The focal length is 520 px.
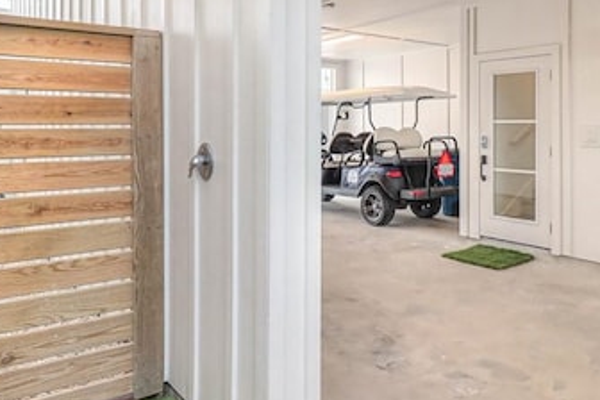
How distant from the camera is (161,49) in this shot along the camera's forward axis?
2.58 metres

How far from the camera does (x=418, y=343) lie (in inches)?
128

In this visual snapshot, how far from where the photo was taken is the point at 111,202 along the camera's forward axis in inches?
99.5

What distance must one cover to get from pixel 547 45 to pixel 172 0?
13.1 feet

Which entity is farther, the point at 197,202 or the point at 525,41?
the point at 525,41

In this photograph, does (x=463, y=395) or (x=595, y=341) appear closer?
(x=463, y=395)

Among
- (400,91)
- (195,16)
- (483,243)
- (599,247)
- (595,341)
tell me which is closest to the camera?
(195,16)

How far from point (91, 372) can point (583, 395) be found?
2285mm

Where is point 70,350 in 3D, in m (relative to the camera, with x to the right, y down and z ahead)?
(-0.96, 0.63, 2.51)

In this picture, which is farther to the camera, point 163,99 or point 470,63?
point 470,63

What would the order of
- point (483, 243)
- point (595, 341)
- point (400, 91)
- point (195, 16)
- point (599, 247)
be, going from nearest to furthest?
point (195, 16) < point (595, 341) < point (599, 247) < point (483, 243) < point (400, 91)

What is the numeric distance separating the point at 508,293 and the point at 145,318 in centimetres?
274

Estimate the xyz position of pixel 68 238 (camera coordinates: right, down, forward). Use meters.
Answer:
(-0.97, 0.15, 2.45)

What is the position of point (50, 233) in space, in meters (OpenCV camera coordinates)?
(-1.03, 0.12, 2.41)

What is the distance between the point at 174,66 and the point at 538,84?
405 centimetres

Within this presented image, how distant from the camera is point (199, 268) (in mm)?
2399

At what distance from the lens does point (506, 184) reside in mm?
5608

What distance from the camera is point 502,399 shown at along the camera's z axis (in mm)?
2528

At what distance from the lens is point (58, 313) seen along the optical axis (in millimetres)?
2454

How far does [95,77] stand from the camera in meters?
2.44

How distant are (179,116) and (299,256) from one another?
1012 millimetres

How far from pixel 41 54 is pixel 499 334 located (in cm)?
293

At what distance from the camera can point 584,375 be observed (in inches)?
106
